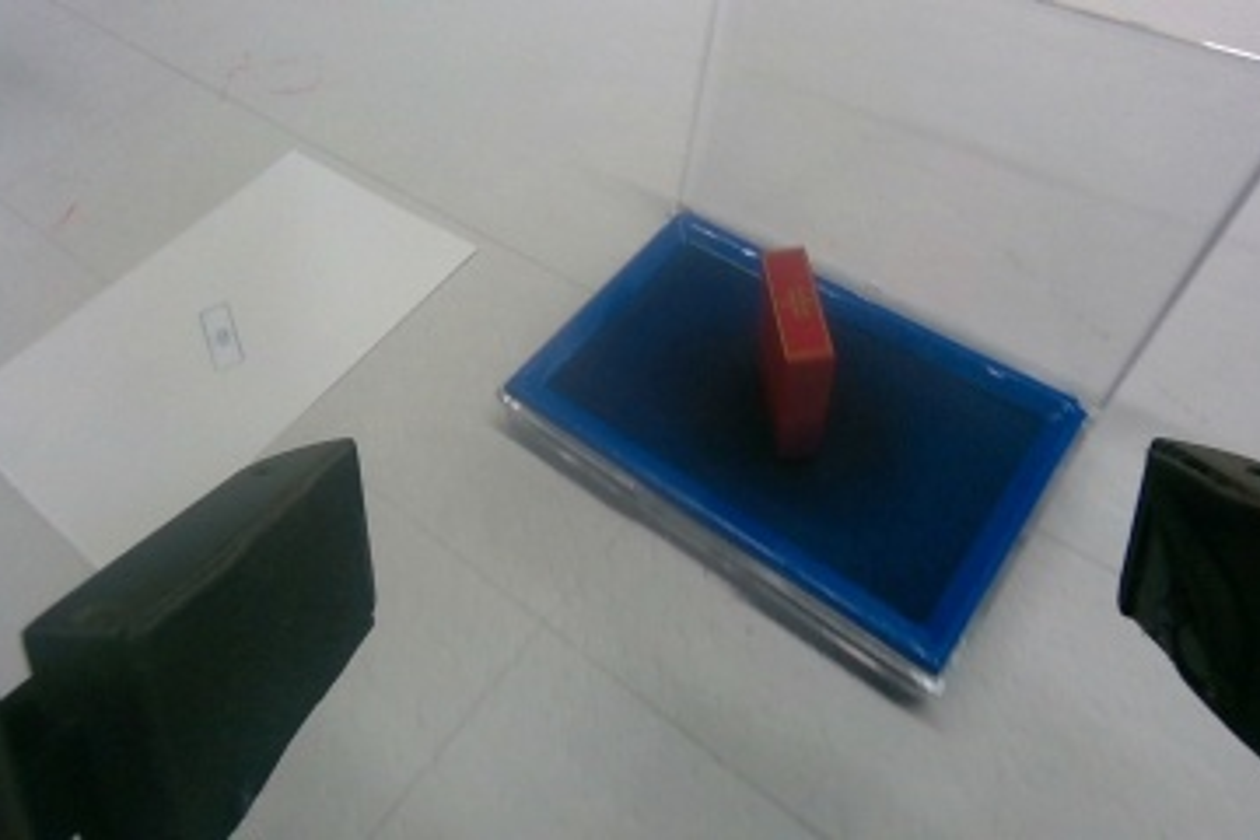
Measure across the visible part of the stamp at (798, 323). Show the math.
Physical size: about 5.1 cm
Opposite edges: (798, 246), (798, 456)
Size in pixels = 456 - 246 = 210 px
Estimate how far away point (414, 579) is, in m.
0.202
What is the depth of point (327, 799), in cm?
17.6
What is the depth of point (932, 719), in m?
0.174
